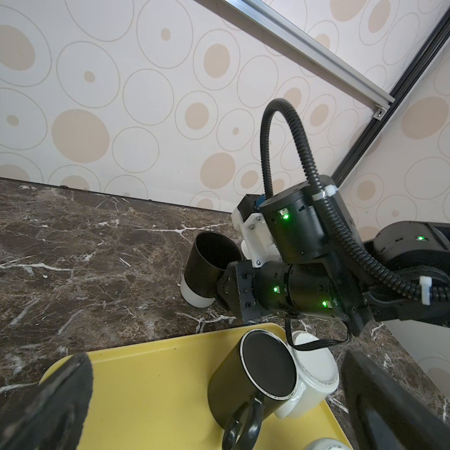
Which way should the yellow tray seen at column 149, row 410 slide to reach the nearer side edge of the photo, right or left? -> Left
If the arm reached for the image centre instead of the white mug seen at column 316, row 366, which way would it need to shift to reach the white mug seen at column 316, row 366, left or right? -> Right
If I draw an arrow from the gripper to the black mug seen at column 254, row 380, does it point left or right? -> Right
